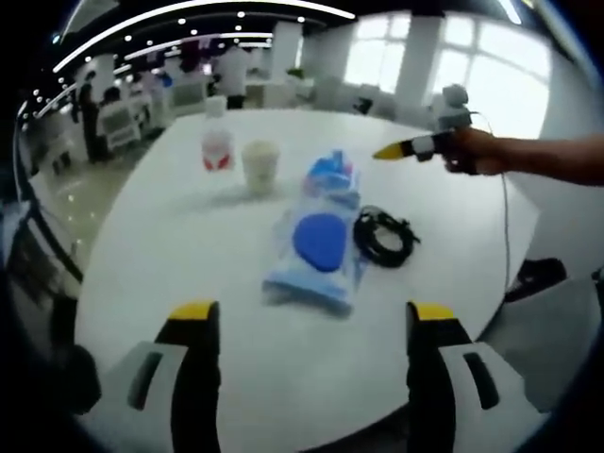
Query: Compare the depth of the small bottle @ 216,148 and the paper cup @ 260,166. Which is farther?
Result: The paper cup.
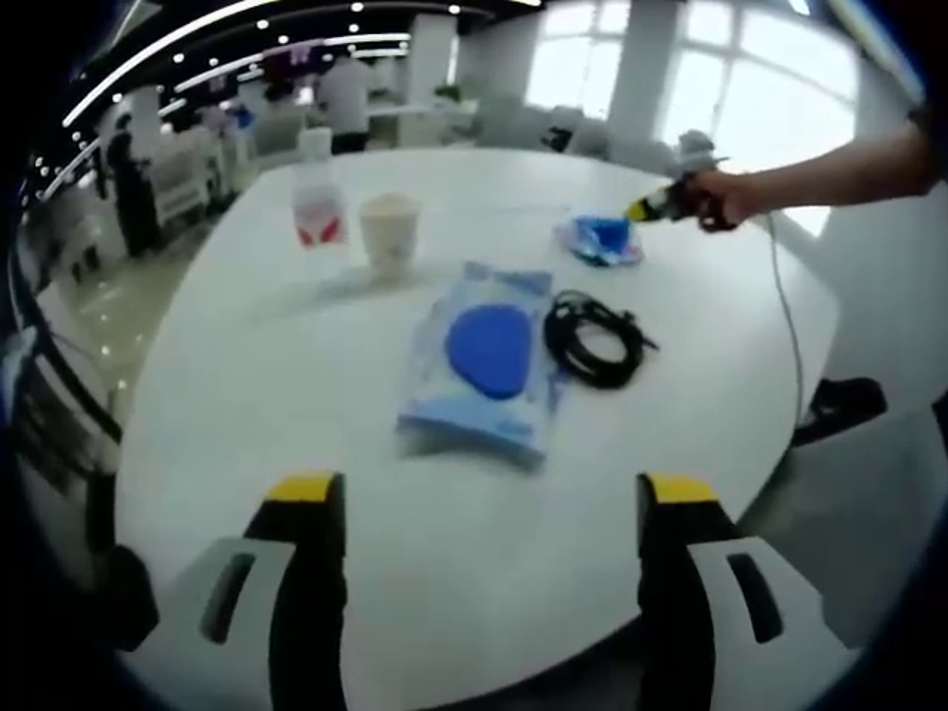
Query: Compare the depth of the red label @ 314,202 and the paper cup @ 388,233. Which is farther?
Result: The paper cup.
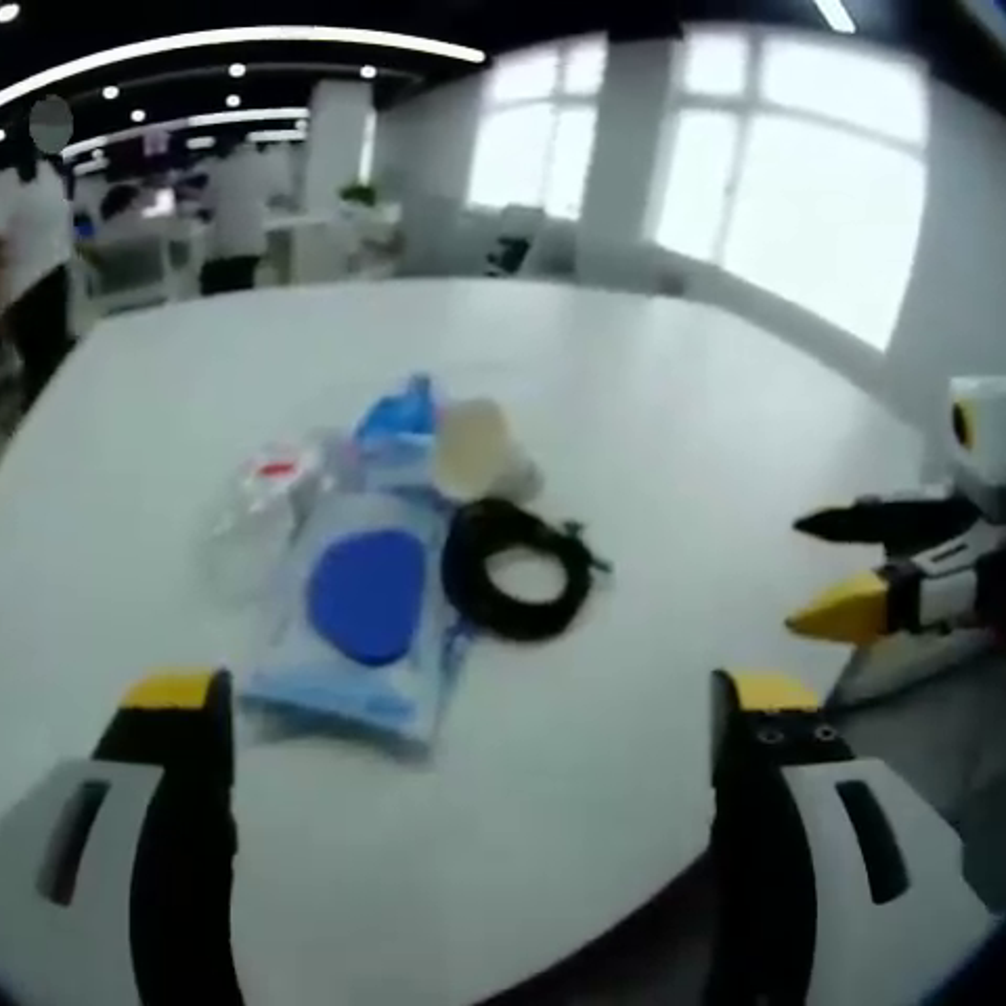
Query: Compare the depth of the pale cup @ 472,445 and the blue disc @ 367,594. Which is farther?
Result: The pale cup.
